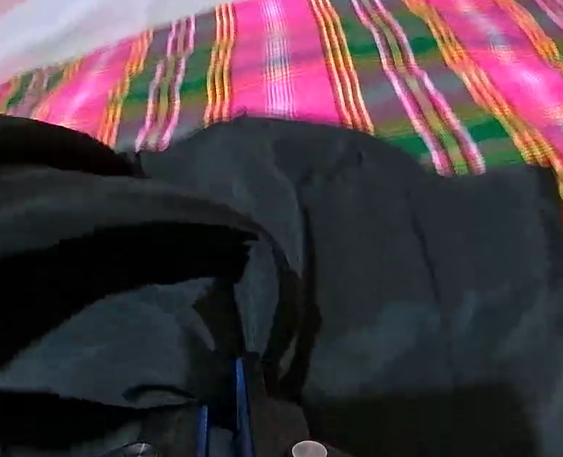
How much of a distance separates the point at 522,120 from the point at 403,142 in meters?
0.116

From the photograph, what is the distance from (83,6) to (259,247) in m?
0.714

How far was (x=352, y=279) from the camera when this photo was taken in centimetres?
17.5

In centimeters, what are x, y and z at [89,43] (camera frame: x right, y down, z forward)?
(-33.0, -33.8, 69.3)

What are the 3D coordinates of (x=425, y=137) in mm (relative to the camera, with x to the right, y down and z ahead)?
(123, -77, 358)

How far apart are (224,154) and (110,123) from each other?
316 millimetres

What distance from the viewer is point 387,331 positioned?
162 mm

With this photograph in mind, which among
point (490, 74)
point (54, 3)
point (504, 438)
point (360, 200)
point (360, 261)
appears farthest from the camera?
point (54, 3)

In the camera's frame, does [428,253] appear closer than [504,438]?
No

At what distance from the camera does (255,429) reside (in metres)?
0.082

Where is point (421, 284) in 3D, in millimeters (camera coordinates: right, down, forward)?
(57, 22, 173)

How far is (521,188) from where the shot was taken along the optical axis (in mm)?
204

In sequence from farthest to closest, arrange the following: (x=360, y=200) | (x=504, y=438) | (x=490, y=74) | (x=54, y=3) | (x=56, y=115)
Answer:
(x=54, y=3) > (x=56, y=115) > (x=490, y=74) > (x=360, y=200) > (x=504, y=438)

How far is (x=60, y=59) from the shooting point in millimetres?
710

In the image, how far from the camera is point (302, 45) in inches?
20.03

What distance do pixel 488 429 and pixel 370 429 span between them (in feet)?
0.149

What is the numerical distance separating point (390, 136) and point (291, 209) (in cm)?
20.6

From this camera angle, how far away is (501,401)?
143 millimetres

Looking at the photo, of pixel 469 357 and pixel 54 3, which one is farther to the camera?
pixel 54 3

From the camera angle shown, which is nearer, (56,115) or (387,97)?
(387,97)

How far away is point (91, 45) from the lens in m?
0.697

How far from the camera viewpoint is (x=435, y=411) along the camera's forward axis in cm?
14.3
